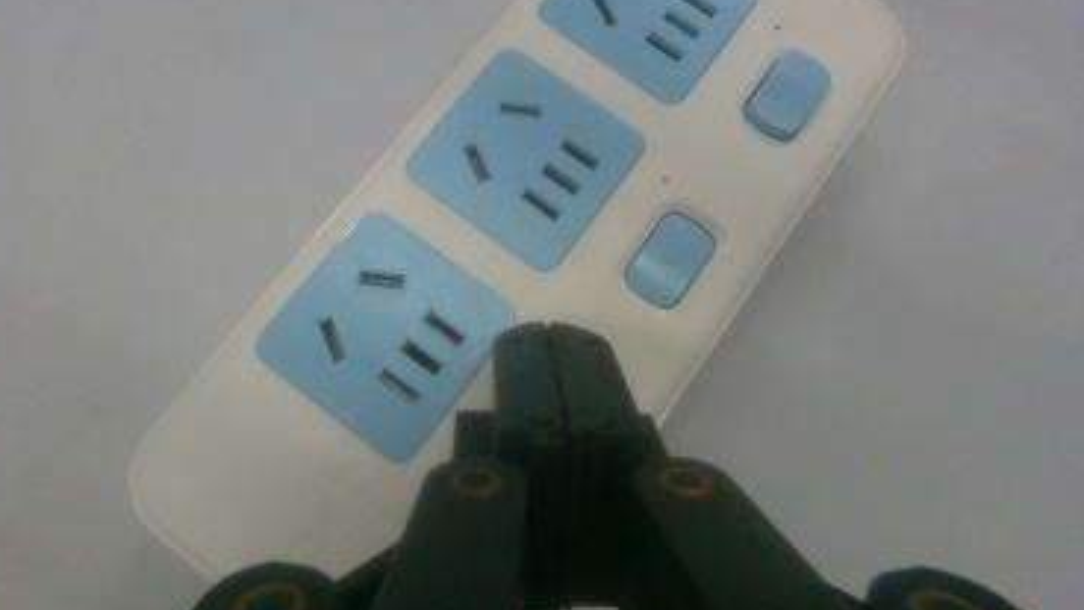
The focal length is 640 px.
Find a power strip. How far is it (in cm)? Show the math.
Location: (587, 195)
Opposite edges: (386, 155), (672, 402)
Span in the image = √((672 − 386)² + (402 − 155)²) = 378 px
Real span ≈ 6.9 cm
Depth = focal length × real span / span in the image = 640 × 6.9 / 378 = 11.7 cm
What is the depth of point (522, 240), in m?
0.117
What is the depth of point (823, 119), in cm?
12.5
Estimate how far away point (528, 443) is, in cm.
7.6
